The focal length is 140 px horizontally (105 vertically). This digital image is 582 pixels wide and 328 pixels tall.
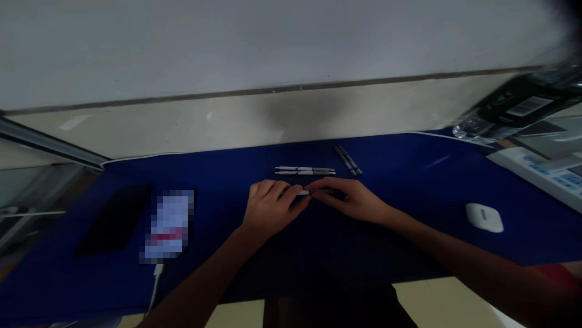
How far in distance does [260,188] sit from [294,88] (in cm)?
25.9

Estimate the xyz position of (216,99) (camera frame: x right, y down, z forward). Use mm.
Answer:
(-159, -164, 282)

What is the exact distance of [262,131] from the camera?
0.37m

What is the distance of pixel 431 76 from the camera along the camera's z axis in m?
0.29

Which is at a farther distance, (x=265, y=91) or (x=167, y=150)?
(x=167, y=150)

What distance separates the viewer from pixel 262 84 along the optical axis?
27.0 cm

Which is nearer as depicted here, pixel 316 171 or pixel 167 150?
pixel 316 171

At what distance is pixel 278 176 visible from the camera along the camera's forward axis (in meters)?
0.34

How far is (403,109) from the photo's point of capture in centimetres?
35.8

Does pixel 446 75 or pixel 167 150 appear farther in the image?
pixel 167 150

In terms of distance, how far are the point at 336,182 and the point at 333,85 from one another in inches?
9.81

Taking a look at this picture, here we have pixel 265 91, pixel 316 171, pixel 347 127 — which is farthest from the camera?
pixel 347 127

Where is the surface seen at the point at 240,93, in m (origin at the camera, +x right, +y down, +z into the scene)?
(-0.111, -0.177, 0.278)

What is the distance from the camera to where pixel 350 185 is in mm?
228

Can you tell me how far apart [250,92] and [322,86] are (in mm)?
142

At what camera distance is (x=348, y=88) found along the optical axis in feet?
0.95

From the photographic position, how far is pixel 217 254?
220 millimetres

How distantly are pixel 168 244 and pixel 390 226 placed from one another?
1.345 ft

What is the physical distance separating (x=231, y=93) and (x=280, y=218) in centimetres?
31.3

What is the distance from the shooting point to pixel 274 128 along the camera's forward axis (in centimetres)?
36.1

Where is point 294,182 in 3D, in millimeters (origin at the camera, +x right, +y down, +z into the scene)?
(-6, 62, 334)

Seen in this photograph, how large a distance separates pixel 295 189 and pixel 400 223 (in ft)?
0.56

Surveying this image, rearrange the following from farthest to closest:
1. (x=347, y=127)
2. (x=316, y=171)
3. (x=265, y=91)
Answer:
(x=347, y=127)
(x=316, y=171)
(x=265, y=91)
